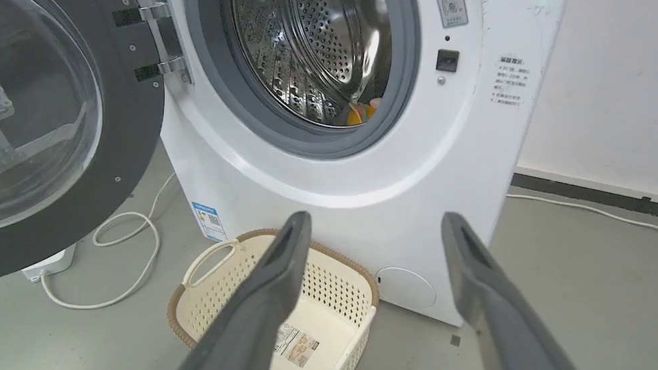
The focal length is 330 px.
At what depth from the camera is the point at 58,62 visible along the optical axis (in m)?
0.417

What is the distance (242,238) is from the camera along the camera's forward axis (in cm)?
62.8

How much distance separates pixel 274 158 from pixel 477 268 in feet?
1.672

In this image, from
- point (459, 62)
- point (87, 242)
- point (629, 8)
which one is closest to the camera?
point (459, 62)

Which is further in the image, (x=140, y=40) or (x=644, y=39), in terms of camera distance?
(x=644, y=39)

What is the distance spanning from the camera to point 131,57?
48.9 centimetres

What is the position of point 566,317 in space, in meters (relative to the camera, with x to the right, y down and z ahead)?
(0.467, 0.262, 0.582)

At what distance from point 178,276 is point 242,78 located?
0.469 m

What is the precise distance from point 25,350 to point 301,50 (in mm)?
838

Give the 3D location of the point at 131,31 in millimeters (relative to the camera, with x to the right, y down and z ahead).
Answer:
(-268, -209, 481)

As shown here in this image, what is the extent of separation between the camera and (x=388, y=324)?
61.7 centimetres

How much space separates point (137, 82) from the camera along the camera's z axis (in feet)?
1.651

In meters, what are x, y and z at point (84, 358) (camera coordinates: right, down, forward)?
(-0.455, 0.322, 0.627)

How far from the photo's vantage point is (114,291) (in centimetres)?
75.1

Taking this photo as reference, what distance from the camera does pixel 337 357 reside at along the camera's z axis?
22.41 inches

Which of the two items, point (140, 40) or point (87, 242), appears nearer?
point (140, 40)

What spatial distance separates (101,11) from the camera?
44.3 centimetres

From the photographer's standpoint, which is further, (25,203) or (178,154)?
(178,154)

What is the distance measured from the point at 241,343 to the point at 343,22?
0.811m

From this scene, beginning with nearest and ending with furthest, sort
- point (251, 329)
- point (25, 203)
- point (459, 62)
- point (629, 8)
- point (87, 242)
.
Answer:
point (251, 329) → point (459, 62) → point (25, 203) → point (629, 8) → point (87, 242)

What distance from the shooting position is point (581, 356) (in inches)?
20.38

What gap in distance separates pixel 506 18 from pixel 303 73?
0.577m

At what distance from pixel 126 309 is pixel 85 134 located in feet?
1.408
